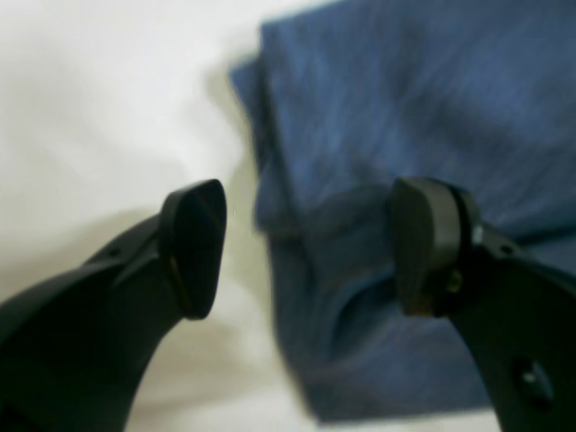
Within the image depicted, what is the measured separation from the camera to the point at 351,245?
0.145 meters

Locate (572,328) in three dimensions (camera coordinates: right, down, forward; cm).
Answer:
(5.0, 2.0, 5.2)

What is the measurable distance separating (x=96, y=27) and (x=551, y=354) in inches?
8.52

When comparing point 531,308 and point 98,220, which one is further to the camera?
point 98,220

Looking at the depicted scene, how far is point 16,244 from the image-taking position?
185 millimetres

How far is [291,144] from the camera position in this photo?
0.147 meters

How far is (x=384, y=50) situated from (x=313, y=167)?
0.062 m

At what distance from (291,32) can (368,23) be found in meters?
0.035

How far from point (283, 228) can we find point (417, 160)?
7.0cm

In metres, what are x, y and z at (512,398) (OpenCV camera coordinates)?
(0.049, 0.040, 0.066)

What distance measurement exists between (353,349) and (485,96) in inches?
5.03

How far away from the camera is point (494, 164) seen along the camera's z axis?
13.5cm

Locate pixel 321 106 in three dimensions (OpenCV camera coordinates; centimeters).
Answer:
(1.5, -4.9, 14.6)

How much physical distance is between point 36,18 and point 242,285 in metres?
0.169

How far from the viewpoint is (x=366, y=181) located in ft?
0.473

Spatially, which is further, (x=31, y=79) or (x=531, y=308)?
(x=31, y=79)

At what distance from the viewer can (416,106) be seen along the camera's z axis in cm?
14.3

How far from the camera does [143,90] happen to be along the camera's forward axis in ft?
0.550

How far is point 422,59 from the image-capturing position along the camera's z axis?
14.0 centimetres

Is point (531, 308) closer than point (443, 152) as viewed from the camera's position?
Yes

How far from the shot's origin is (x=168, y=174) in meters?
0.170
